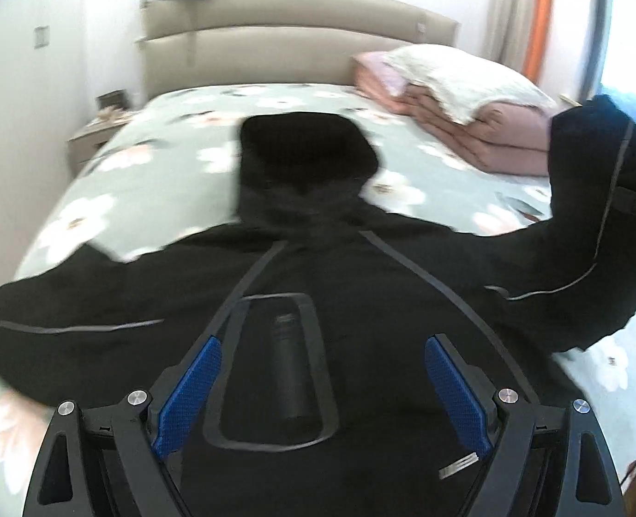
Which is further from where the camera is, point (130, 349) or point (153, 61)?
point (153, 61)

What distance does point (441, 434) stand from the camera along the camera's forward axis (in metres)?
0.206

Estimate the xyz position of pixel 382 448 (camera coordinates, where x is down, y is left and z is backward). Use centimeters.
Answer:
(16.1, -5.3, -19.7)

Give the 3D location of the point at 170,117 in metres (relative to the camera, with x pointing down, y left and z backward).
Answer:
(-0.512, 0.541, -0.844)

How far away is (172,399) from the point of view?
0.071 metres

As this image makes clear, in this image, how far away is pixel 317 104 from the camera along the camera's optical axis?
1030mm

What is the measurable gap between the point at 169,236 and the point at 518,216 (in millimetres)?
722

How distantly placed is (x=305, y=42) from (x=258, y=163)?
1268 millimetres

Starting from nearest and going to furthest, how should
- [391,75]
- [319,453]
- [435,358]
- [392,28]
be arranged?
[435,358], [319,453], [391,75], [392,28]

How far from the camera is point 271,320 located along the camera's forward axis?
28.8cm

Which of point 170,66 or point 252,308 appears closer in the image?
point 252,308

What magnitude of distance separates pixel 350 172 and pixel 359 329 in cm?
30.0

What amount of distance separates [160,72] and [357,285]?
61.38 inches

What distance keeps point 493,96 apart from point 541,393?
0.833 m

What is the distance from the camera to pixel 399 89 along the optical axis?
1015 mm

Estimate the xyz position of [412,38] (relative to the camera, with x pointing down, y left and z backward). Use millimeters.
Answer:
(-1352, -569, -1291)

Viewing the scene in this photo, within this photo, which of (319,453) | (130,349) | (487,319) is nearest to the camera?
(319,453)

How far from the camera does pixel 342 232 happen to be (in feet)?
1.284

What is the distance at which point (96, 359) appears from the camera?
20.9 centimetres

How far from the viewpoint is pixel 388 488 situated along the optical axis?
17.0 centimetres

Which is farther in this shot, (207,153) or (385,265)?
(207,153)

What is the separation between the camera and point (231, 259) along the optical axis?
0.340 m

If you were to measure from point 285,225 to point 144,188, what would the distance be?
1.121 ft
